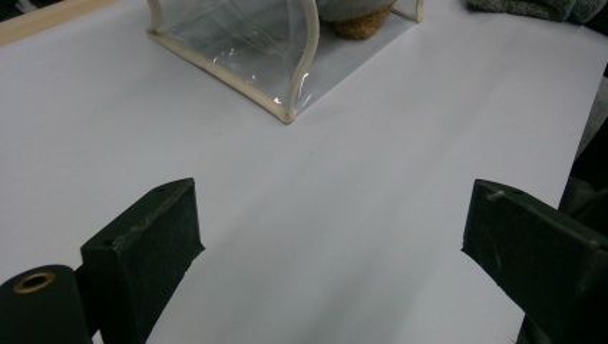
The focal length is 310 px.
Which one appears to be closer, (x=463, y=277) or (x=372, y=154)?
(x=463, y=277)

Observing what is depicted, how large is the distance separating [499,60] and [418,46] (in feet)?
0.306

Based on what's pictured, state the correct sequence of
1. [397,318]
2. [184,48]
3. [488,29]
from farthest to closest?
[488,29]
[184,48]
[397,318]

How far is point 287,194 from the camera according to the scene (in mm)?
238

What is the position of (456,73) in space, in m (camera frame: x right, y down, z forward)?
(0.166, -0.105, 0.333)

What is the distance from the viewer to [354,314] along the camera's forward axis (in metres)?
0.191

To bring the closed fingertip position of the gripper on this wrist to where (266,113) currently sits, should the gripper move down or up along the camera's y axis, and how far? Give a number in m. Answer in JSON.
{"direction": "up", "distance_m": 0.059}

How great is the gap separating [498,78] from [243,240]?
316 mm

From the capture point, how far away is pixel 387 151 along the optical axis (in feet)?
0.876

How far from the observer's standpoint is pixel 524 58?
1.172 feet

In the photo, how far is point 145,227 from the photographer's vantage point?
0.070 m

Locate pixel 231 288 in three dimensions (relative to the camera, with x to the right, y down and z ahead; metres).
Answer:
(-0.045, 0.074, 0.196)

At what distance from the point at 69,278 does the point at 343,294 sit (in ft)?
0.543

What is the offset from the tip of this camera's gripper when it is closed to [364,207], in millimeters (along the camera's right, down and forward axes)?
(36, 20, 123)

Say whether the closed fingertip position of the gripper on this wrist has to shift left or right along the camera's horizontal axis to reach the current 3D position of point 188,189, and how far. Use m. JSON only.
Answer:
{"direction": "left", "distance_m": 0.043}

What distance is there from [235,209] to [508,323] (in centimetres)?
19.2

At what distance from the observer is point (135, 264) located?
0.215ft

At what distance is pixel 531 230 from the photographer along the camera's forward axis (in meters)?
0.069

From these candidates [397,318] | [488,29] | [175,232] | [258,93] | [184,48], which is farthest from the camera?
[488,29]

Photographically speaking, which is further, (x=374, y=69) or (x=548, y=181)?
(x=374, y=69)

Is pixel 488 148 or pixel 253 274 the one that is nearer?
pixel 253 274

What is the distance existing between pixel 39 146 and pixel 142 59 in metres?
0.127

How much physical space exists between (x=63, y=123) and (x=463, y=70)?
0.394 metres

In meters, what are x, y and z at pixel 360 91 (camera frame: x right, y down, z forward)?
(0.058, -0.080, 0.309)

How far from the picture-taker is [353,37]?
0.357 m

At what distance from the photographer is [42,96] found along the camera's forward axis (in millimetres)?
281

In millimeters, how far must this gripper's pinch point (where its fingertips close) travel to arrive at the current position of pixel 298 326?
114
